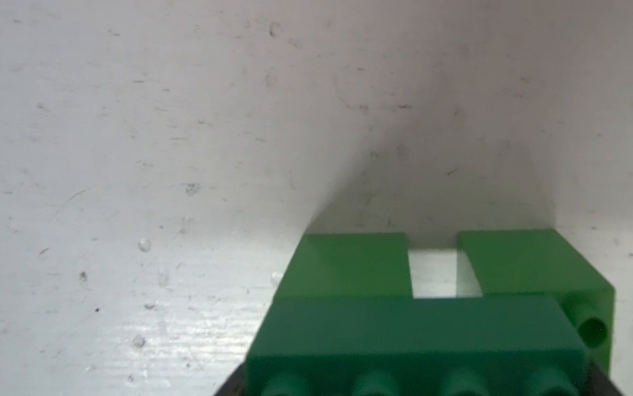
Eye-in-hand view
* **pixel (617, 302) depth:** 13.6 cm
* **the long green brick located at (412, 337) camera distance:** 8.7 cm
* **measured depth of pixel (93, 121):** 14.3 cm
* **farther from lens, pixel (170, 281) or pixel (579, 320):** Pixel (170, 281)
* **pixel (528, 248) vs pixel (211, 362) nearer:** Pixel (528, 248)
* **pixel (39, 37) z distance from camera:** 13.9 cm
